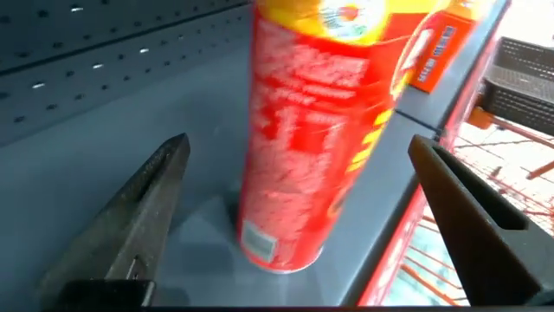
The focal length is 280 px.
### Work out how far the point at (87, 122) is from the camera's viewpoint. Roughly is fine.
263 mm.

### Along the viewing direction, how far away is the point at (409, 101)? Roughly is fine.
371 mm.

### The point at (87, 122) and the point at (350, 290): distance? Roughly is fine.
267 mm.

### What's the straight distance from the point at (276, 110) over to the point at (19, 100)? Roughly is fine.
242 mm.

